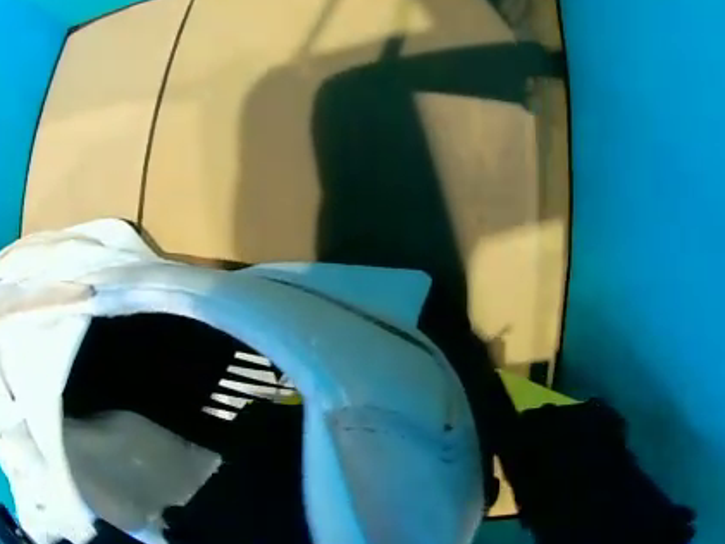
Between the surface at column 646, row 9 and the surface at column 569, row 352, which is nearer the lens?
The surface at column 646, row 9
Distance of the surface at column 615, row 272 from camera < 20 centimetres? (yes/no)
Yes
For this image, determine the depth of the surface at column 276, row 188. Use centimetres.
15.6 centimetres
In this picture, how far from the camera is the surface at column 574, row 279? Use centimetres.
13.6 centimetres
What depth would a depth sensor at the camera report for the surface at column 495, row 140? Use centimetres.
14.3 centimetres
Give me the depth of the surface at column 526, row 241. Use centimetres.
14.4 centimetres
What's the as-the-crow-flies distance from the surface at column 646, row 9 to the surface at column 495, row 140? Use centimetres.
8.7 centimetres
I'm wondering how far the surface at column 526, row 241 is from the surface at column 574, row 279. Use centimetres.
2.7 centimetres
